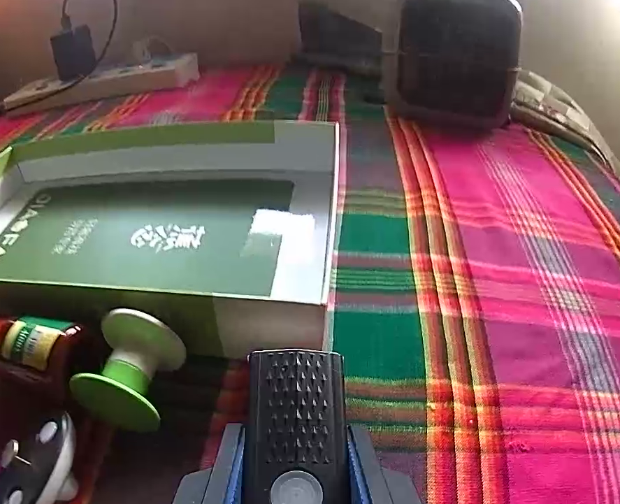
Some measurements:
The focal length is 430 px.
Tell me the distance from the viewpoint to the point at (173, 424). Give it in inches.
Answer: 5.4 inches
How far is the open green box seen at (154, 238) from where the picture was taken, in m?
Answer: 0.217 meters
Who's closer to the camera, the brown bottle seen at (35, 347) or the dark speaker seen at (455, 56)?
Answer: the brown bottle
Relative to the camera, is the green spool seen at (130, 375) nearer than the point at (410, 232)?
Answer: yes
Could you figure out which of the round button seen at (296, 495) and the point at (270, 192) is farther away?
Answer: the point at (270, 192)
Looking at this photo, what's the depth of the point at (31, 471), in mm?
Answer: 100 millimeters
